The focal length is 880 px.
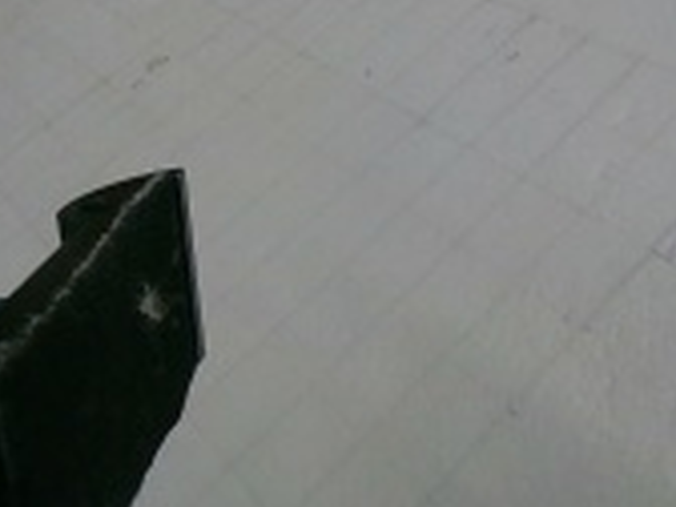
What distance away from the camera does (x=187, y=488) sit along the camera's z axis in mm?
197

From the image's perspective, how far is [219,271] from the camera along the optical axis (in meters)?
0.23

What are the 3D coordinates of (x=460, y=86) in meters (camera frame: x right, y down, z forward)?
(0.035, -0.047, 0.240)

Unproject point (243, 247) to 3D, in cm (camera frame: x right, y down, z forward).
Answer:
(-2.4, -0.2, 23.4)

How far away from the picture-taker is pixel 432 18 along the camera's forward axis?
0.26 metres

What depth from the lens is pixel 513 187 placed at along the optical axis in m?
0.21

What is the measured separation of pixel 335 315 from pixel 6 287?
10.5 cm

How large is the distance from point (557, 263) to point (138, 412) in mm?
125

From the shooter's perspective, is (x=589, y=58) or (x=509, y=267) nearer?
(x=509, y=267)

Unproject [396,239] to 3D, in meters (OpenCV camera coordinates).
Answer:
(0.015, -0.004, 0.215)

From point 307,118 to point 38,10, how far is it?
6.32 inches

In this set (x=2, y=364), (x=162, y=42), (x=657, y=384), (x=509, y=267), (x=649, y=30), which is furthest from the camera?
(x=162, y=42)

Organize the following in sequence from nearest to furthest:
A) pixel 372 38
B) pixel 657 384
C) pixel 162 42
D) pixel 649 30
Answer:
pixel 657 384
pixel 649 30
pixel 372 38
pixel 162 42

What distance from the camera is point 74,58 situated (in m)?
0.33

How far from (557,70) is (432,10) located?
2.11 inches

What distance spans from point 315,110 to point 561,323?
106 millimetres

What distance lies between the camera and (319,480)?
0.18 m

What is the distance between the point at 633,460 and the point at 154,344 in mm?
105

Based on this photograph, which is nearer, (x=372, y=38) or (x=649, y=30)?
(x=649, y=30)

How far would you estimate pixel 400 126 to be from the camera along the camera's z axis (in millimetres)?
239

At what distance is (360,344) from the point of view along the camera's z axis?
0.660 ft

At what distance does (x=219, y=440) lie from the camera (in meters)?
0.20

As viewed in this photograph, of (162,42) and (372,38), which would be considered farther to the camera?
(162,42)
